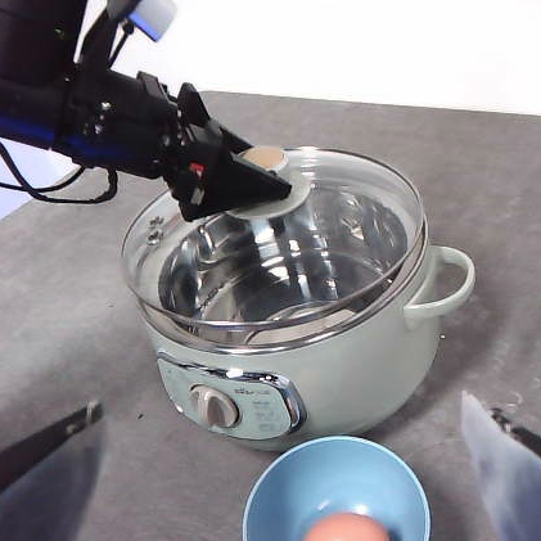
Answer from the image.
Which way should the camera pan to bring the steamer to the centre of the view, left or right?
Right.
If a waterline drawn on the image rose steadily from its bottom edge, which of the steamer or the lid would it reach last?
The lid.
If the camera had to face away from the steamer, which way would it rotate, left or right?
Left.
